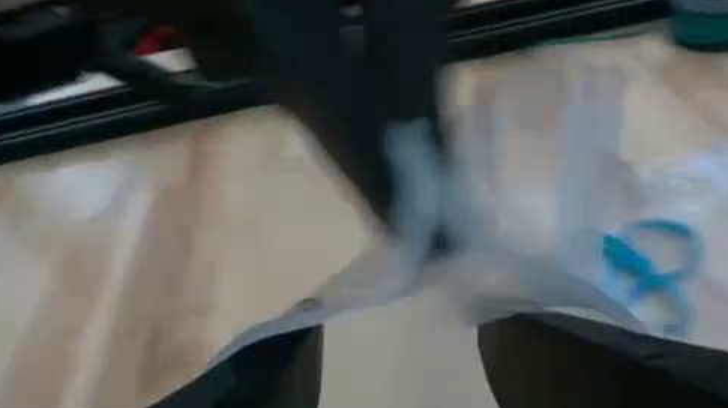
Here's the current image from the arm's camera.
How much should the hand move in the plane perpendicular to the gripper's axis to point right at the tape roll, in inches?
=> Just 11.0 in to the right and 3.7 in up.
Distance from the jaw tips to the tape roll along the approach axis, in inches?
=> Roughly 12.8 in.
